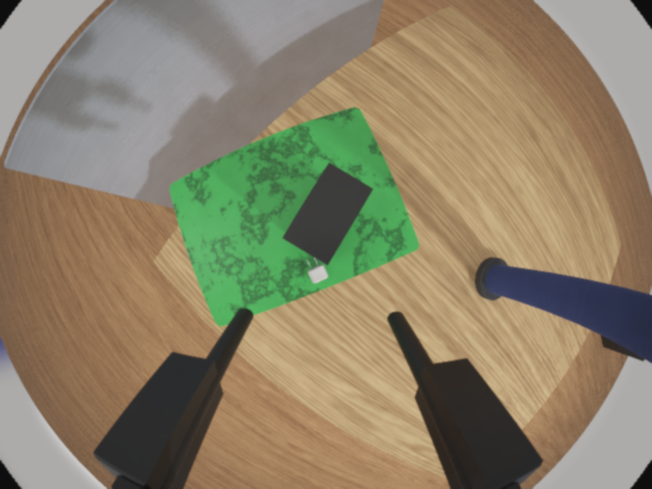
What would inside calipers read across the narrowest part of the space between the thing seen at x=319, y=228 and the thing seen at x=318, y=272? 0.006 m
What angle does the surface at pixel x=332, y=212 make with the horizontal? 0°
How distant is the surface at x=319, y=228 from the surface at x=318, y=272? 0.140 m
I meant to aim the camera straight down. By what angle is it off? 2°
